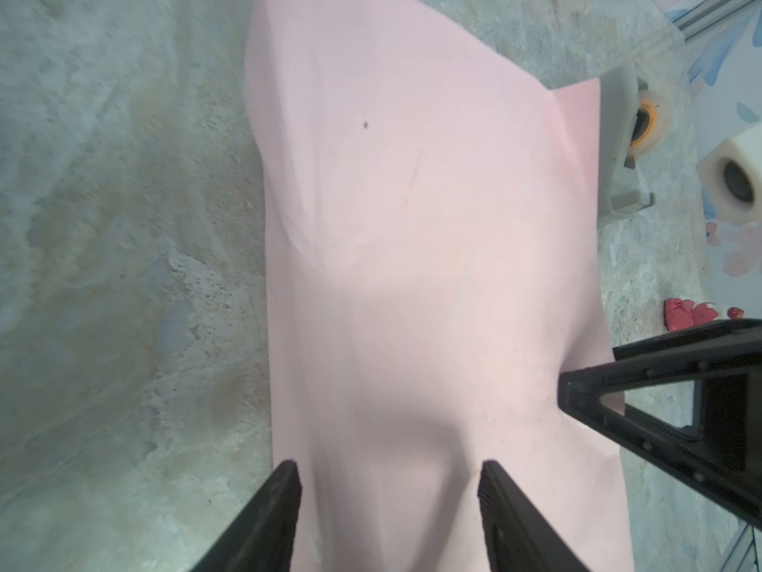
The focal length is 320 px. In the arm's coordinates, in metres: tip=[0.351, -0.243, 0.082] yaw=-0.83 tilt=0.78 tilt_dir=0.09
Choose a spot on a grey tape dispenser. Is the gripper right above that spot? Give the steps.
Grey tape dispenser: at (620, 148)
Where the gripper would land: (313, 423)
Gap right in the image: about 0.248 m
Gap up in the image: about 0.187 m
Image right, in the arm's axes = (cos(yaw), sin(yaw)) = (cos(-0.83), sin(-0.83)) = (0.675, -0.738)
Image up, in the arm's axes = (-sin(yaw), cos(yaw)) = (0.738, 0.675)
Move = gap right * image right + gap up * image up = 0.248 * (0.675, -0.738) + 0.187 * (0.738, 0.675) = (0.305, -0.057) m
Goal = tip + move = (0.351, -0.243) + (0.305, -0.057) = (0.656, -0.300) m
Distance to move = sqrt(0.305^2 + (-0.057)^2) = 0.310 m
Lined up (within 0.02 m)? 0.310 >= 0.02, so no
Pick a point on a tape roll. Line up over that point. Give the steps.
Tape roll: at (648, 122)
Where the gripper would land: (313, 423)
Gap right in the image: about 0.261 m
Gap up in the image: about 0.204 m
Image right, in the arm's axes = (cos(yaw), sin(yaw)) = (cos(-0.83), sin(-0.83)) = (0.675, -0.738)
Image up, in the arm's axes = (-sin(yaw), cos(yaw)) = (0.738, 0.675)
Move = gap right * image right + gap up * image up = 0.261 * (0.675, -0.738) + 0.204 * (0.738, 0.675) = (0.327, -0.055) m
Goal = tip + move = (0.351, -0.243) + (0.327, -0.055) = (0.678, -0.298) m
Distance to move = sqrt(0.327^2 + (-0.055)^2) = 0.332 m
Lined up before the move (within 0.02 m)? 0.332 >= 0.02, so no
